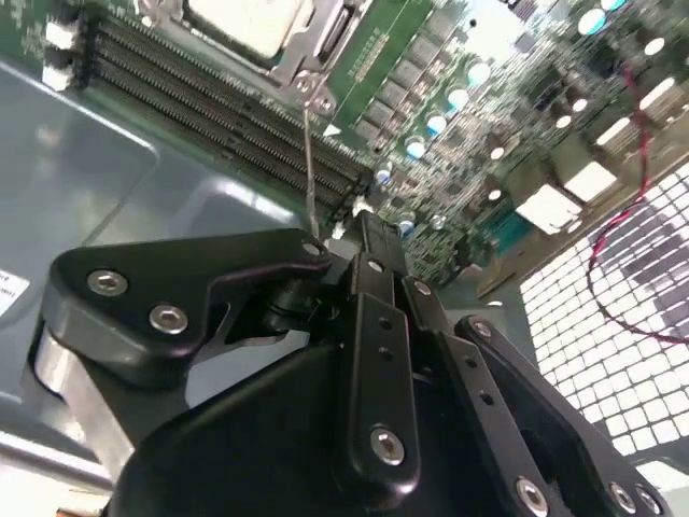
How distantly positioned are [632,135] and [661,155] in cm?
1.4

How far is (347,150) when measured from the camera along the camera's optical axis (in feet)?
0.689

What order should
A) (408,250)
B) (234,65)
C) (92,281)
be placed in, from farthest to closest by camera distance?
(408,250)
(234,65)
(92,281)

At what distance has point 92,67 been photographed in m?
0.192

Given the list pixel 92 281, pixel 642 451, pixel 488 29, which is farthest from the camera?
pixel 488 29

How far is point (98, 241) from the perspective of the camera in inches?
6.62

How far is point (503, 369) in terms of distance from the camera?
0.343ft

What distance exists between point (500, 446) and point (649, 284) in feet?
0.352

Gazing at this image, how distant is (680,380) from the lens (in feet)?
0.395

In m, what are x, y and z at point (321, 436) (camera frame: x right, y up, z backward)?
(-0.003, -0.029, -0.067)

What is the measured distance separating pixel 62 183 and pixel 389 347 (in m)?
0.162

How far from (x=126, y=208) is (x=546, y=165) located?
185mm

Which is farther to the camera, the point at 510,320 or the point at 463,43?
the point at 510,320

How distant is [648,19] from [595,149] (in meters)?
0.048

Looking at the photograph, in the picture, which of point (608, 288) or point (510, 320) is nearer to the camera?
point (608, 288)

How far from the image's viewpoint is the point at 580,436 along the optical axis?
3.46 inches

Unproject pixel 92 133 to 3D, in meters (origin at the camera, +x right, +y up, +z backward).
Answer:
(-0.119, 0.058, -0.200)

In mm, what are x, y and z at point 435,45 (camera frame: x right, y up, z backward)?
(37, 83, -167)

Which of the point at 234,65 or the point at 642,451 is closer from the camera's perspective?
the point at 642,451

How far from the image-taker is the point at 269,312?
4.24 inches

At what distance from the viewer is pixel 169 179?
0.208 meters

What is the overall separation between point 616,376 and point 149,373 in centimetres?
14.1

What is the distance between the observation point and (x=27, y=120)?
0.608 ft
